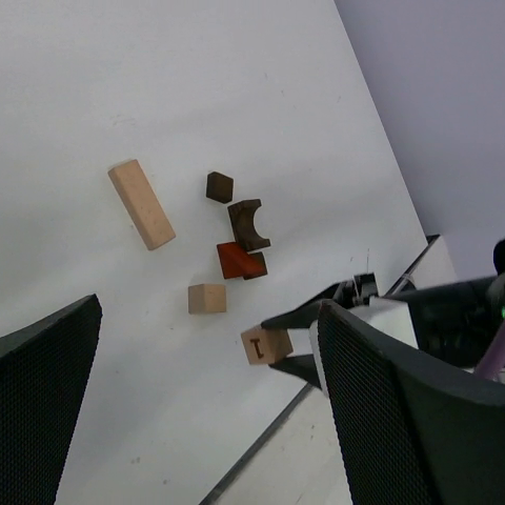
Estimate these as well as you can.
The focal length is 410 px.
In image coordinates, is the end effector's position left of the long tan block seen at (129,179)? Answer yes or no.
No
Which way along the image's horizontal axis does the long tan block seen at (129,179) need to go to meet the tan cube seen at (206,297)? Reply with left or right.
right
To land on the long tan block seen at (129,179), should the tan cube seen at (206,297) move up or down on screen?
up
